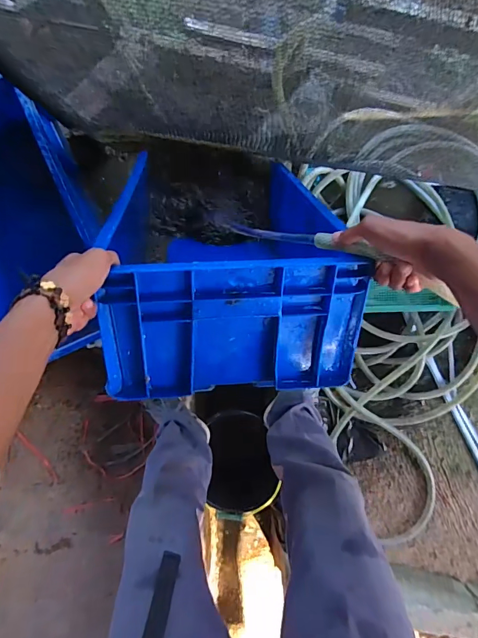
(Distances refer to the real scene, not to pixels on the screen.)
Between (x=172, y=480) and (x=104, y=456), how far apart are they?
2.261ft

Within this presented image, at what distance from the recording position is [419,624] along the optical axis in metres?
1.106

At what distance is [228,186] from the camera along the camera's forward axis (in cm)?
95.8

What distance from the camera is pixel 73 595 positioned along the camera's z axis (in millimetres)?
1429

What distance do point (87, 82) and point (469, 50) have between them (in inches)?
40.09

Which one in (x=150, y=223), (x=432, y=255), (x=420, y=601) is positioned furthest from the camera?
(x=420, y=601)

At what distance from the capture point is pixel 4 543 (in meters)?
1.408

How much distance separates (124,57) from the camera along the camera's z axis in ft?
3.424

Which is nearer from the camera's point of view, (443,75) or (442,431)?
(443,75)

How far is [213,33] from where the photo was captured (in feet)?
3.447

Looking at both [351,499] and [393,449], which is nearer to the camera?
[351,499]

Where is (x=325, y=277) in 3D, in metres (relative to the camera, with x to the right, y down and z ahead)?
(0.099, -0.049, 0.454)

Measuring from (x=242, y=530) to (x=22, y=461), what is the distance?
31.17 inches

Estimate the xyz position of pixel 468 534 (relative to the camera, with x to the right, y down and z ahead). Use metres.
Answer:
(0.691, 0.644, 1.262)

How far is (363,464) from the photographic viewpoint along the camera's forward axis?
130.2 cm

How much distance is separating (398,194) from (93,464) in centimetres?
133.3

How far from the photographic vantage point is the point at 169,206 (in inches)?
37.81

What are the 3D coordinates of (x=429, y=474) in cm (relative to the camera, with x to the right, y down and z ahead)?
(58.3, 47.3, 126.8)

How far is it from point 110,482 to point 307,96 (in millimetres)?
1350

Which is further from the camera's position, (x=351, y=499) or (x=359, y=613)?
(x=351, y=499)

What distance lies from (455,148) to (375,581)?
116.8cm

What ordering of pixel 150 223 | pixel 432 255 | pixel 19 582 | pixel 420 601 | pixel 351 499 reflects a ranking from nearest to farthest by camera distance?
pixel 432 255, pixel 351 499, pixel 150 223, pixel 420 601, pixel 19 582

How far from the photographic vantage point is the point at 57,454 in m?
1.362
